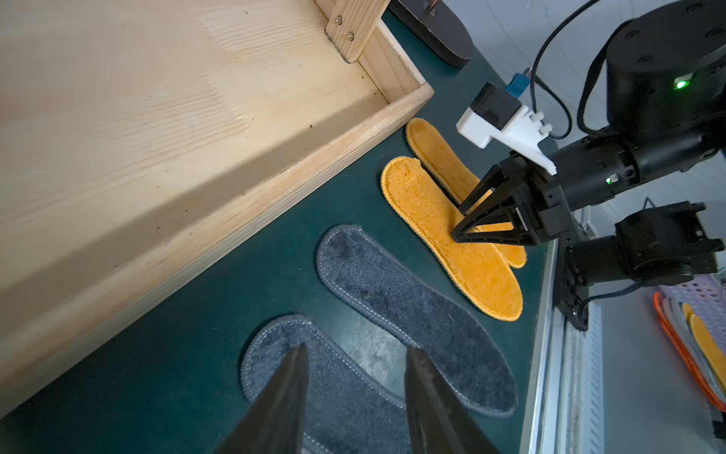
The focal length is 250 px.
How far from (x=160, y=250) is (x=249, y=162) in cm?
10.5

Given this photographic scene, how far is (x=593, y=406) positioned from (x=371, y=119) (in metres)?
0.448

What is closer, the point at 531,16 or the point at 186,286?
the point at 186,286

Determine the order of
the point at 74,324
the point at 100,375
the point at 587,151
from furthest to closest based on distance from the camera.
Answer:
1. the point at 587,151
2. the point at 100,375
3. the point at 74,324

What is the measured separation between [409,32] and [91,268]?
48.0 centimetres

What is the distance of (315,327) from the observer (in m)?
0.198

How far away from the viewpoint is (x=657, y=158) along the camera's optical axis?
0.666 ft

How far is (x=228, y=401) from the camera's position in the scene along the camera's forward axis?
16.1 cm

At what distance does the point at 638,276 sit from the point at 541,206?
9.81 inches

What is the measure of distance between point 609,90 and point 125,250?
36.0 centimetres

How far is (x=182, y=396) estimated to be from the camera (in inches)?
5.98

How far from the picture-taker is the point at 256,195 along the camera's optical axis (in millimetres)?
158

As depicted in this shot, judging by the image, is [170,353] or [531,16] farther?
[531,16]

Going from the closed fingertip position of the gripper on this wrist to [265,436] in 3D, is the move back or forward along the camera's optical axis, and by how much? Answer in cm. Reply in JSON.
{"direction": "back", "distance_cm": 3.9}

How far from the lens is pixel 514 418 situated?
0.881ft

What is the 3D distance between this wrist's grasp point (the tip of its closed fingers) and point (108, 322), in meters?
0.119

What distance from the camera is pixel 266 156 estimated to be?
22.2 cm

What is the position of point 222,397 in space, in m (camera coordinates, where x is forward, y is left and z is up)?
(0.161, 0.086, -0.106)

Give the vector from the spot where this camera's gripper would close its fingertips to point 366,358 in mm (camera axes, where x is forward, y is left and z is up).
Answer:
(118, -6, -59)

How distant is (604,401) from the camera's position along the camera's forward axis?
35.2cm

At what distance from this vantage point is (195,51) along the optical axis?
0.722 ft

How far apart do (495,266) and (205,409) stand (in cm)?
32.1

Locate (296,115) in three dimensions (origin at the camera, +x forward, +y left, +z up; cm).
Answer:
(25.1, 6.1, 9.5)

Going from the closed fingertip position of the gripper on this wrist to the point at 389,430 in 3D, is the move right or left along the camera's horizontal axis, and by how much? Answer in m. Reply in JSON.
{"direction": "right", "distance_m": 0.024}

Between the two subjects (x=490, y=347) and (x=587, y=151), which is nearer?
(x=587, y=151)

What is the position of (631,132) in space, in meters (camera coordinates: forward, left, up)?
(0.205, -0.221, 0.065)

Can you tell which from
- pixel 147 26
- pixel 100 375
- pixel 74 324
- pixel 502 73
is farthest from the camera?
pixel 502 73
